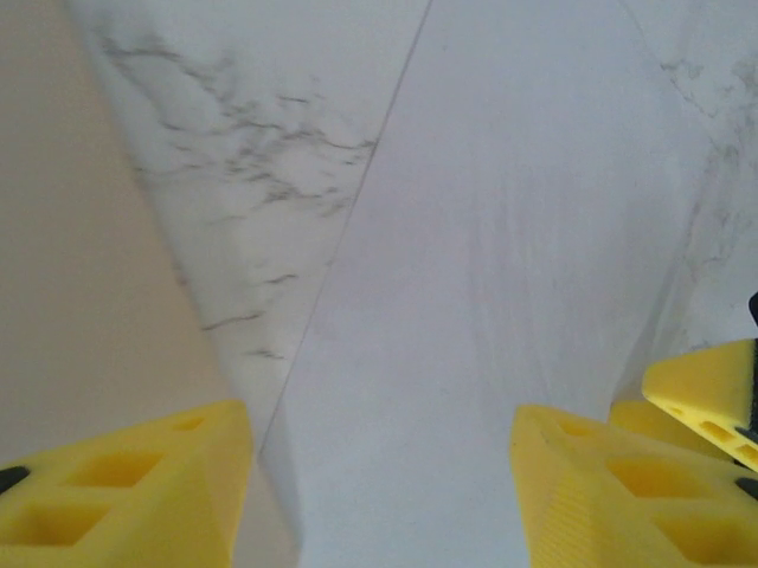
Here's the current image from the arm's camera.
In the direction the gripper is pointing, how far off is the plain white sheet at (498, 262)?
9 centimetres

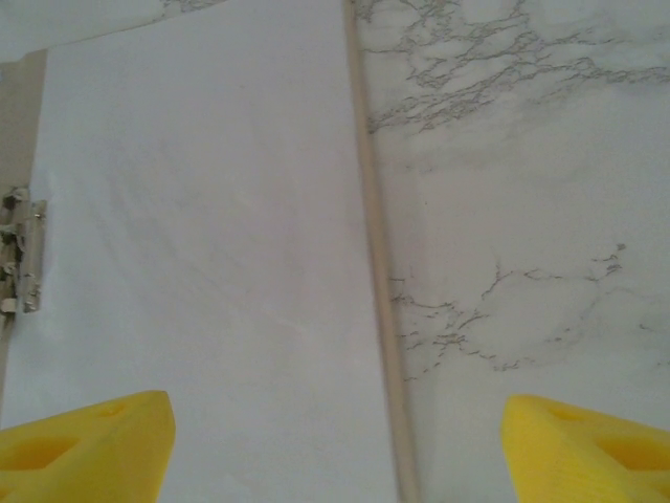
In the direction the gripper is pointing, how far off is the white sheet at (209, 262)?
13 centimetres

